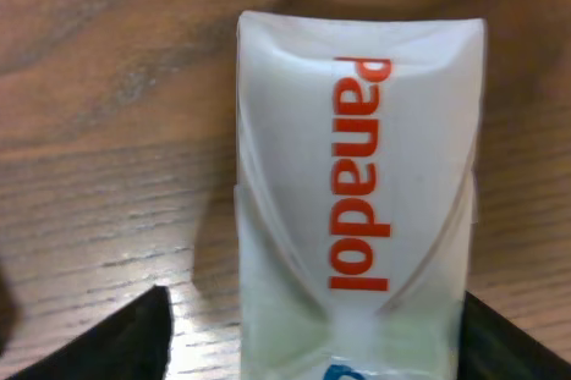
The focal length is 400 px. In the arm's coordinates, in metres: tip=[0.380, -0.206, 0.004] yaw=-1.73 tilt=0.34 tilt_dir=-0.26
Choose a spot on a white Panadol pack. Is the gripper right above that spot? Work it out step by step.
White Panadol pack: pixel (349, 139)
Spot straight below the gripper: (307, 319)
Error right in the picture: about 0.007 m
Error up in the picture: about 0.043 m
Picture right, in the arm's axes = (cos(yaw), sin(yaw)) = (cos(-1.73), sin(-1.73)) = (-0.159, -0.987)
Picture up, in the arm's axes = (-sin(yaw), cos(yaw)) = (0.987, -0.159)
Move = error right * picture right + error up * picture up = 0.007 * (-0.159, -0.987) + 0.043 * (0.987, -0.159) = (0.041, -0.014) m
Goal = tip + move = (0.380, -0.206) + (0.041, -0.014) = (0.421, -0.220) m
Length of the move = sqrt(0.041^2 + (-0.014)^2) = 0.043 m
Lined up (within 0.02 m)? 0.043 >= 0.02, so no
